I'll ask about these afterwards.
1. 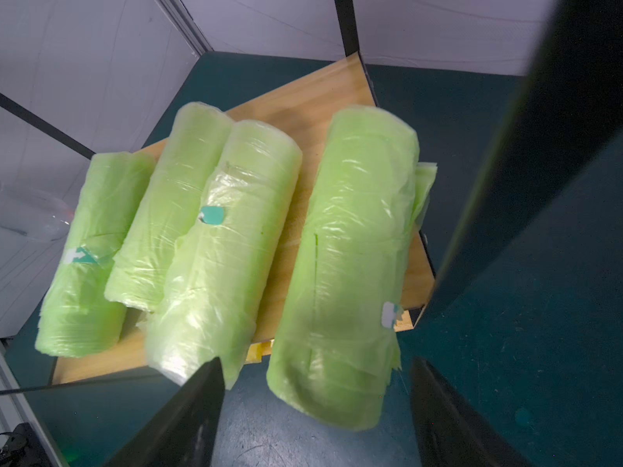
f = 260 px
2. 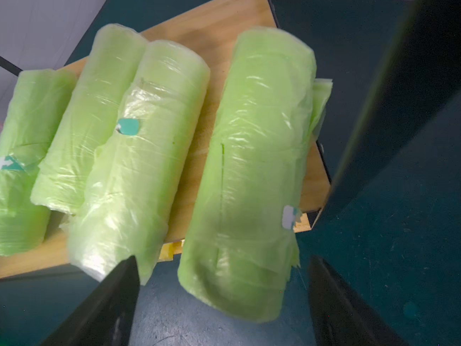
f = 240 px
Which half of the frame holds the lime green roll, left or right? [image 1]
left
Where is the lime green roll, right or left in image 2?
left
